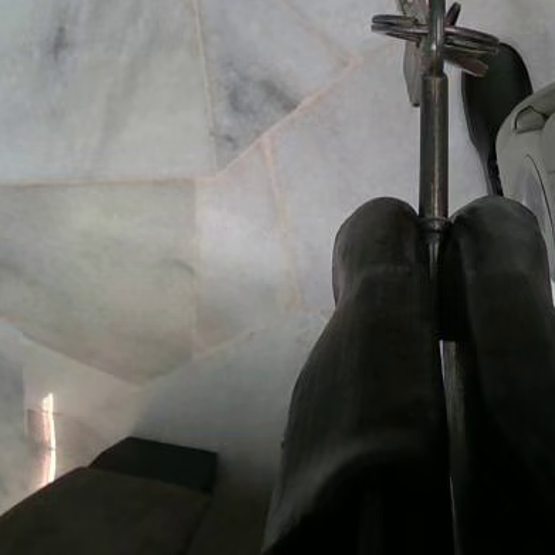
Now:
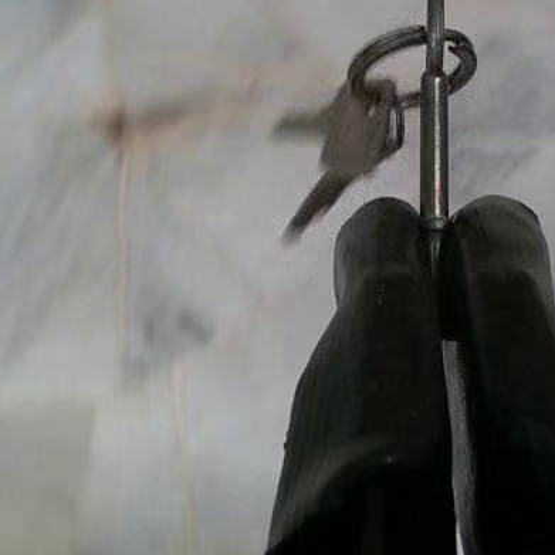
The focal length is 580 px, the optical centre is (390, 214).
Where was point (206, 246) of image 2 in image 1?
[281, 6]
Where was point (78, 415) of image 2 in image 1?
[180, 184]
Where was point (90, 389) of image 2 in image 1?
[187, 160]
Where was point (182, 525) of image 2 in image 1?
[287, 282]
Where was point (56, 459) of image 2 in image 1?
[167, 223]
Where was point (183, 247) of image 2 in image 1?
[258, 9]
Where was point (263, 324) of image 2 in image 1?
[348, 89]
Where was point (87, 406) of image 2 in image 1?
[187, 176]
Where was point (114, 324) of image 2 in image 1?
[199, 95]
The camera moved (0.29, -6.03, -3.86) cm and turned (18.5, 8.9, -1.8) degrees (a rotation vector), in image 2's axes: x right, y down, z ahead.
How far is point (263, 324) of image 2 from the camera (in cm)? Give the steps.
In image 1: (348, 89)
Lens distortion: small
With the camera's turn undone = (348, 89) rotated by (-18.5, -8.9, 1.8) degrees = (257, 275)
Disparity in y = 275 - 324 = -49 px
Pixels from centre = 275 - 214 = 61 px
Depth = (focal length * move down - pixels from centre * move ahead) / disparity = (580 * (-6.03) - 61 * (-3.86)) / (-49) = (-3497.4 - (-235.46)) / (-49) = -3261.94 / (-49) = 66.6 cm
